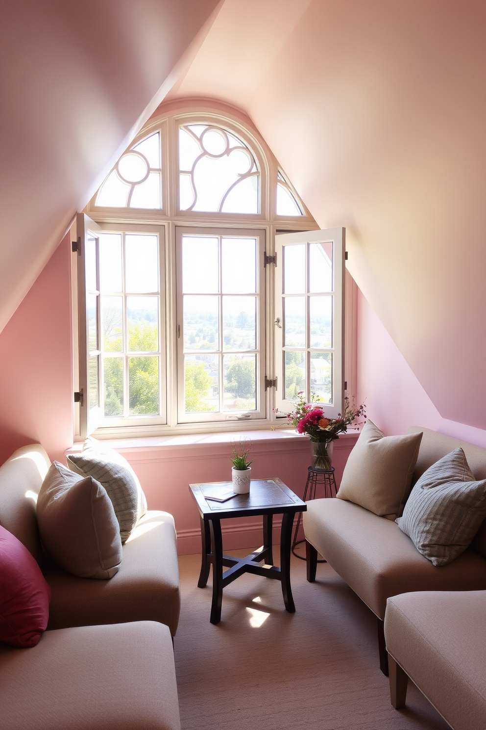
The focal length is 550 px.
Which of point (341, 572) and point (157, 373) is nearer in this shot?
point (341, 572)

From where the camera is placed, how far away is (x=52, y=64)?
136 cm

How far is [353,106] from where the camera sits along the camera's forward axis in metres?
2.62

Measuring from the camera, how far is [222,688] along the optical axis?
7.66 ft

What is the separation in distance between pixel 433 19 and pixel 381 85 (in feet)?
1.51

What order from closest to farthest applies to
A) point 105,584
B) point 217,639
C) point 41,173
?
point 41,173 < point 105,584 < point 217,639

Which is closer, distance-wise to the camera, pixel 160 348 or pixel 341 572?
pixel 341 572

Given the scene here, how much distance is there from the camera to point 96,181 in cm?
309

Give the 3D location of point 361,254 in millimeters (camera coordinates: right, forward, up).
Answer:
(749, 3490, 700)

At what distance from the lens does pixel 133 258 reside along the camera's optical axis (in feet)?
12.7

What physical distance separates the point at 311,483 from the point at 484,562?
153cm

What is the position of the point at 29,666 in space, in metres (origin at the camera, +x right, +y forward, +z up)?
(-0.68, 1.75, -0.96)

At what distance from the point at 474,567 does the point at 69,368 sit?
8.13 ft

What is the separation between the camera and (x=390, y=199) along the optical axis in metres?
2.77

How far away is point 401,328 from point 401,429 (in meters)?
0.80

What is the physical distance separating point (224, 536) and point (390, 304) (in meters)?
1.88

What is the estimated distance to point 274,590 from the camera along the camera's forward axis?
322 centimetres

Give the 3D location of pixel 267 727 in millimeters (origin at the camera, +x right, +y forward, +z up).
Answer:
(94, 2096, -1378)

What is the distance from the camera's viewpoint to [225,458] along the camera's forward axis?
3.76 m

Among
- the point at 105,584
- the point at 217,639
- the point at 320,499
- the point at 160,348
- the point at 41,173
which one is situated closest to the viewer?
the point at 41,173

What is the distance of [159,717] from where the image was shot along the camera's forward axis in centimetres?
156

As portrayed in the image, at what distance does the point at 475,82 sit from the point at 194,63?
2.05 metres

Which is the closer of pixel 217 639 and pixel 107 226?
pixel 217 639
